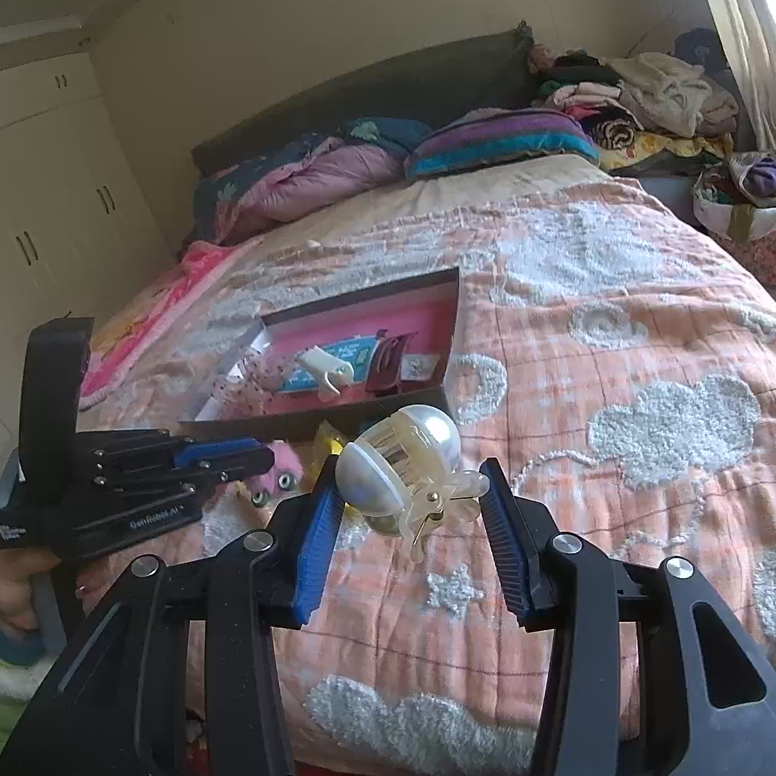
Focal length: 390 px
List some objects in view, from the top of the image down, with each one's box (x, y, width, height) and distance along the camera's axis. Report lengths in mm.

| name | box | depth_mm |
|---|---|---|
| purple striped pillow | [406, 108, 193, 70] | 1103 |
| pink blanket | [80, 238, 179, 172] | 872 |
| pink storage box | [182, 268, 280, 174] | 468 |
| blue packet | [279, 336, 101, 57] | 432 |
| white hair clip | [336, 405, 153, 158] | 106 |
| yellow plastic wrapper | [302, 420, 48, 71] | 298 |

